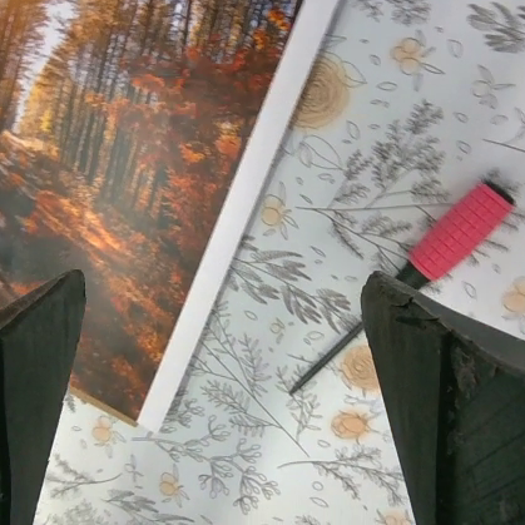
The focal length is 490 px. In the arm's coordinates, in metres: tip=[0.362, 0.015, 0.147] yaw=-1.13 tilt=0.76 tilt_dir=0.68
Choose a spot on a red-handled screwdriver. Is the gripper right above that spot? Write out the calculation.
Red-handled screwdriver: at (460, 231)
Going straight down, the gripper lands at: (273, 221)
Error right in the picture ≈ 0.095 m
Error up in the picture ≈ 0.000 m
Picture right, in the arm's axes = (cos(yaw), sin(yaw)) = (cos(-1.13), sin(-1.13)) = (0.427, -0.904)
Picture up, in the arm's axes = (-sin(yaw), cos(yaw)) = (0.904, 0.427)
Move = error right × picture right + error up × picture up = 0.095 × (0.427, -0.904) + 0.000 × (0.904, 0.427) = (0.041, -0.086) m
New position = tip + move = (0.362, 0.015) + (0.041, -0.086) = (0.403, -0.071) m
Distance to move = √(0.041² + (-0.086)²) = 0.095 m
Lined up (within 0.02 m)? 0.095 ≥ 0.02, so no
